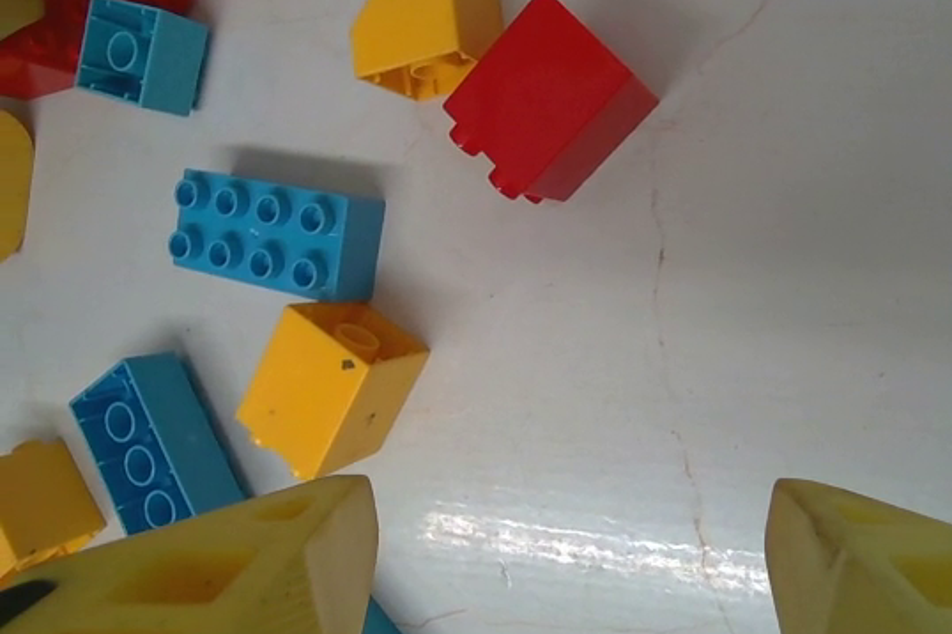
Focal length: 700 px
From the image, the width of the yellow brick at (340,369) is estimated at 42 mm.
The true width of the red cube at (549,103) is 41 mm.
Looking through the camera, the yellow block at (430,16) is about 175 mm away.
